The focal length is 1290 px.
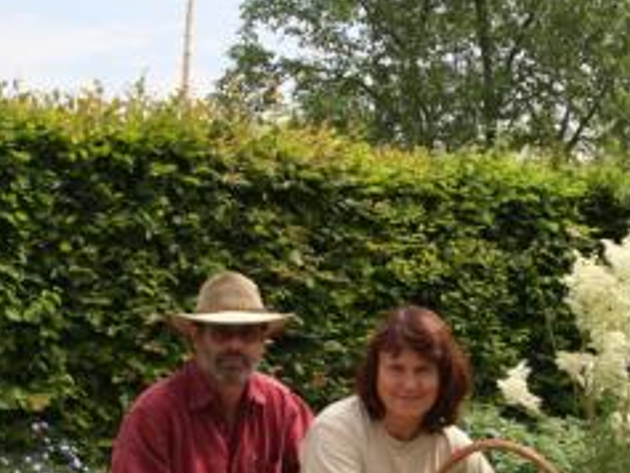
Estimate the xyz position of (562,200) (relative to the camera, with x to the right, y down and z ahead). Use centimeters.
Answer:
(176, -25, 912)

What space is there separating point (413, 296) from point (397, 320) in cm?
487

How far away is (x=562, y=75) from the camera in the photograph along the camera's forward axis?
25.0 m

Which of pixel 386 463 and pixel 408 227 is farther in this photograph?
pixel 408 227

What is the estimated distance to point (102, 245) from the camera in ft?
22.9

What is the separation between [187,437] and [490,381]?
5228mm

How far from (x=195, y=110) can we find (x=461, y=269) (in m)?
2.21

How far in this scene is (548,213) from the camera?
9.02 m

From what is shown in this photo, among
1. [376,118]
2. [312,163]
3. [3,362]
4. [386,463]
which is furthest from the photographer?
[376,118]

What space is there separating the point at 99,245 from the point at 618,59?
19598 mm

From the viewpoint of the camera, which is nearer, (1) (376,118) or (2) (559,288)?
(2) (559,288)

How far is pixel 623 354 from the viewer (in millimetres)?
3545

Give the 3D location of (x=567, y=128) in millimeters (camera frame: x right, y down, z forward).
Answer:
(5063, -2158, 25770)

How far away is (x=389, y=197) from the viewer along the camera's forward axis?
8259mm

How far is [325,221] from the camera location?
7.88 metres

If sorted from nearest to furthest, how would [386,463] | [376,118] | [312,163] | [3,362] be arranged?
[386,463], [3,362], [312,163], [376,118]

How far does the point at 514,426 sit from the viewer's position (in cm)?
678

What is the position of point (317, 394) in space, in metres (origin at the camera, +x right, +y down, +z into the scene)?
(0.02, 0.95, 7.75)

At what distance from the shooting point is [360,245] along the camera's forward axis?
802 centimetres

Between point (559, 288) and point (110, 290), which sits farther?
point (559, 288)

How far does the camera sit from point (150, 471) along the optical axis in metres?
3.66

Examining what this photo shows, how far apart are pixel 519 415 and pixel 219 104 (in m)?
2.96

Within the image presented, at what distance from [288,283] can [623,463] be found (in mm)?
4047
